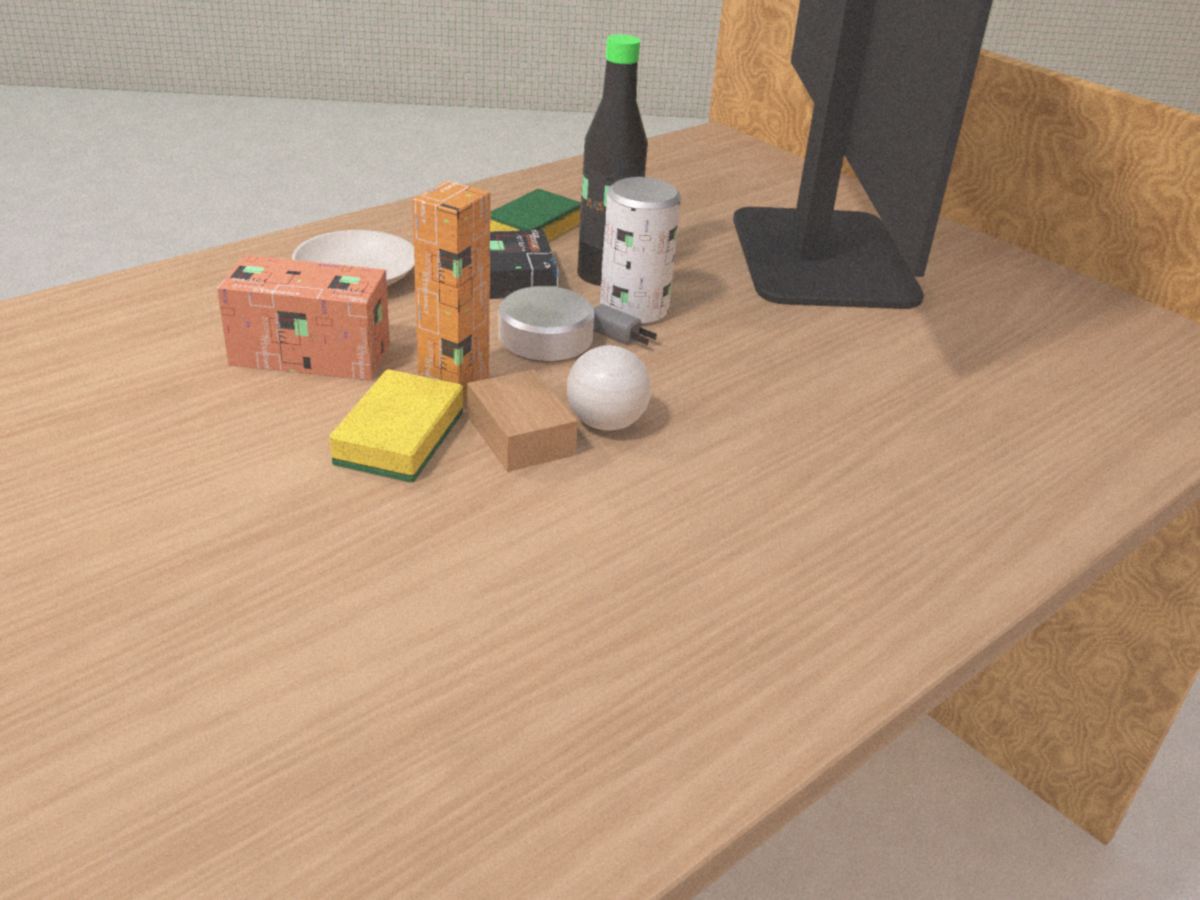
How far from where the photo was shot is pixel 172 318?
102.2 cm

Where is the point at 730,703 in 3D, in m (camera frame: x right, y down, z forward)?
(0.079, 0.153, 0.687)

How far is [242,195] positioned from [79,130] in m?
0.680

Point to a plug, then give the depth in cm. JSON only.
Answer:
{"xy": [620, 326], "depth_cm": 102.4}

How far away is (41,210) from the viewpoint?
279.8 cm

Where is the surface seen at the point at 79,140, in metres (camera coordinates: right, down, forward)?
(-1.455, -0.865, 3.181)

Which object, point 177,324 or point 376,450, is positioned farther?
point 177,324

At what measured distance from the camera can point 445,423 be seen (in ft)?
2.909

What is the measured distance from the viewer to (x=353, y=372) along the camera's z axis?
0.954 m

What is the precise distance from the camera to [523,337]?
0.985 metres

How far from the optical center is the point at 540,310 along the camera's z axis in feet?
3.292

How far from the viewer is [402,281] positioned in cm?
110.7

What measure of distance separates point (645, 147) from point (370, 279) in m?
0.295

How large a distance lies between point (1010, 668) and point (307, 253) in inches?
40.05

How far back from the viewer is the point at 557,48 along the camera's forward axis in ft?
11.529

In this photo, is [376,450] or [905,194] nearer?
[376,450]

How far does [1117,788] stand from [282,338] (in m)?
1.144

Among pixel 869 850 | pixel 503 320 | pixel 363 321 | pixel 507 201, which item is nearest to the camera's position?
pixel 363 321
